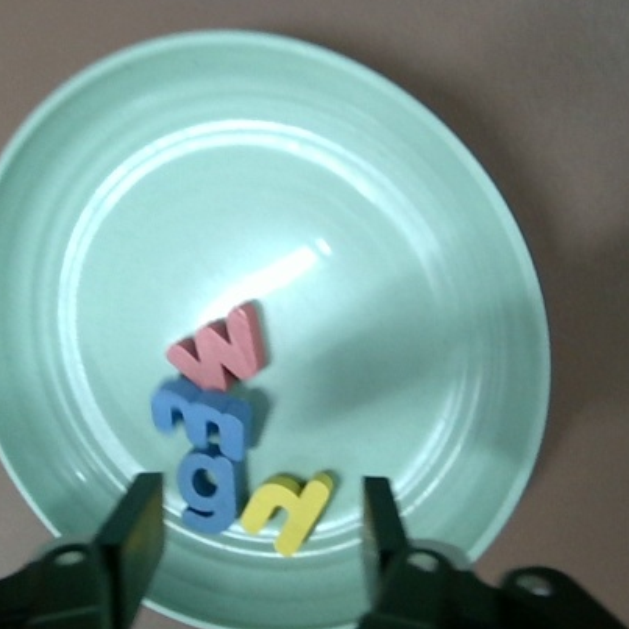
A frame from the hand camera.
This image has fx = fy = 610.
how far left or right do the fingers have to go to be in line with the green plate at column 209, row 170
Report lengths in inches. Just the number. Use signs: + is right.
Answer: -0.8
How far does the hand need to go straight ahead to be even with the green plate at column 209, row 170 (inches)? Just the number.
Answer: 1.9
I'm the arm. In my wrist camera, how far is the green plate at column 209, row 170 above or below where I'm pointing (inches)? Just the number. Use signs: + is down.
Answer: -4.0
